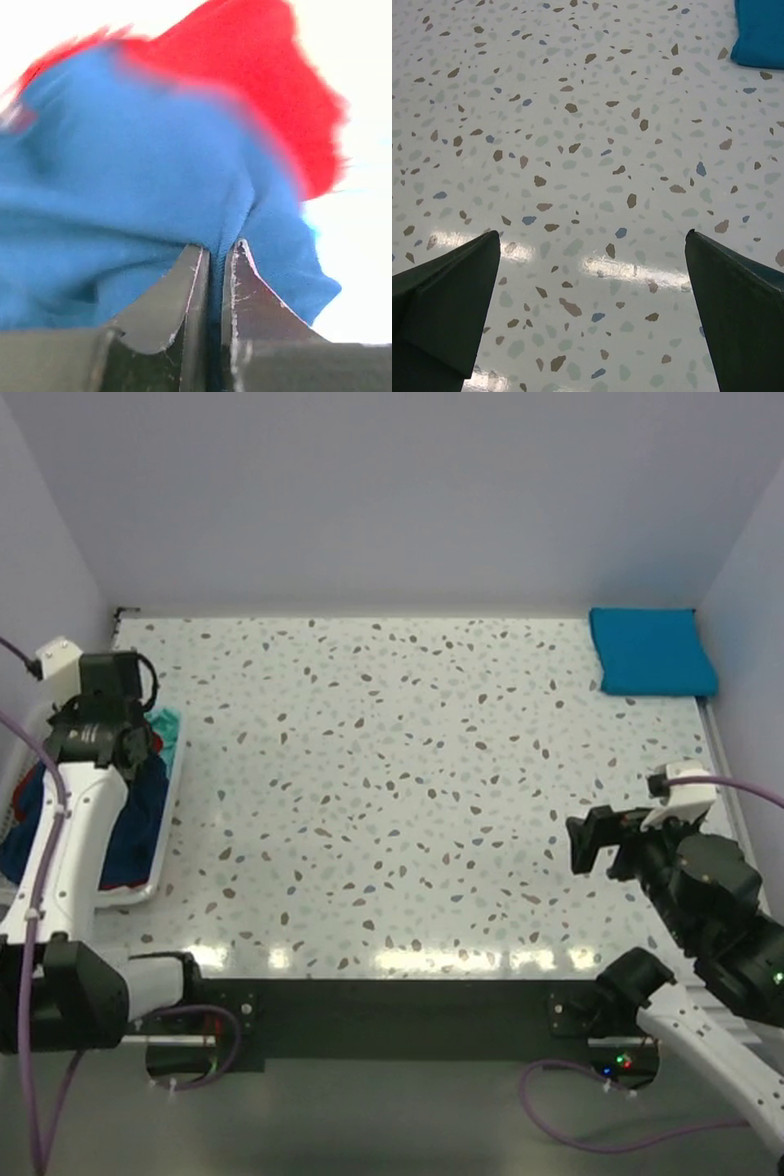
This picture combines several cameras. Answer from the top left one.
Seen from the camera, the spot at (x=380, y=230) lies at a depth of 34.8 cm.
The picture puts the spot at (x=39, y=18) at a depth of 30.3 cm.
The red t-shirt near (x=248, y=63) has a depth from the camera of 23.5 cm.
